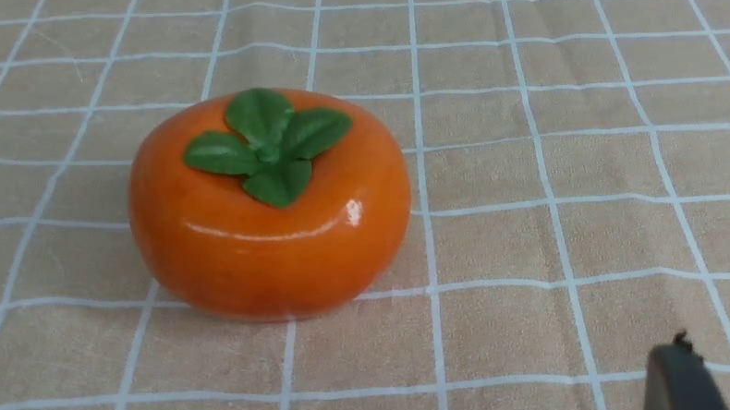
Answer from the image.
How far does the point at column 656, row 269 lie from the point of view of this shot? The point at column 656, row 269 sits about 28.4 centimeters away.
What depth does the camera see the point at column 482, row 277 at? Roughly 28.7 centimeters from the viewpoint.
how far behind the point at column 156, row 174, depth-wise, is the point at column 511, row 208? My estimate is 5.8 centimeters.
